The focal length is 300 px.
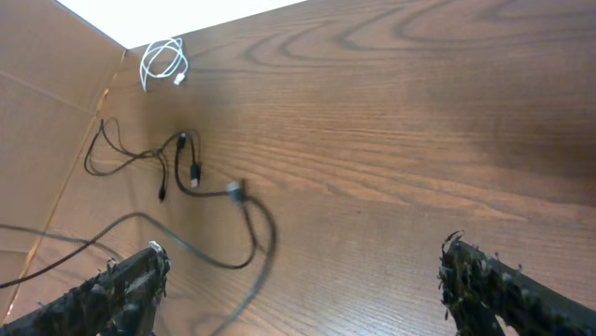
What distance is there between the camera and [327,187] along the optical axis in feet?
1.300

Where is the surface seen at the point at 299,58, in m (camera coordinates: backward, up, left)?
(-0.504, 0.182, -0.002)

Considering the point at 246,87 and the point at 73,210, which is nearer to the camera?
the point at 246,87

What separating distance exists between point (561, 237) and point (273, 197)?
31.6cm

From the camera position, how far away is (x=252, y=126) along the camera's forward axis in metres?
0.504

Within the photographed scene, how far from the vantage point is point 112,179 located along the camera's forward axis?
67.4 centimetres

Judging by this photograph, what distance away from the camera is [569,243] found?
26.0 cm

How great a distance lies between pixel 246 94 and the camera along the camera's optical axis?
541mm

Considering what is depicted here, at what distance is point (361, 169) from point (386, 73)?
0.139 meters

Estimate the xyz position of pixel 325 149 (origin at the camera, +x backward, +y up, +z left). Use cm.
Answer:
(-41.8, 2.6, -3.8)

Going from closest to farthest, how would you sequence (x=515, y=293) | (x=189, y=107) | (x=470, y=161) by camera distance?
1. (x=515, y=293)
2. (x=470, y=161)
3. (x=189, y=107)

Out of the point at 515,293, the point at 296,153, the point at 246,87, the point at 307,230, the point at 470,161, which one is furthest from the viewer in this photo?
the point at 246,87

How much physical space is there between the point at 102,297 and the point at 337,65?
1.455 ft

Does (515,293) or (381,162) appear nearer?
(515,293)

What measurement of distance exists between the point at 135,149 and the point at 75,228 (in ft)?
0.774

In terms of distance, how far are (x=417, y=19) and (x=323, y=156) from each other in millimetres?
228

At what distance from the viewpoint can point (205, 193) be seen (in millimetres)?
508

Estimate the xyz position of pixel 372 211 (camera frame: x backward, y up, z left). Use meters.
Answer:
(-0.356, -0.051, -0.087)

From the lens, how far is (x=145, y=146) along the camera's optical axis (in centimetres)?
64.9

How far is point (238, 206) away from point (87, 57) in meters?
0.691

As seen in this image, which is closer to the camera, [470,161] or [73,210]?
[470,161]

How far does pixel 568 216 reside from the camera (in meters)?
0.266

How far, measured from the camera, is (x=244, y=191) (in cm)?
46.5
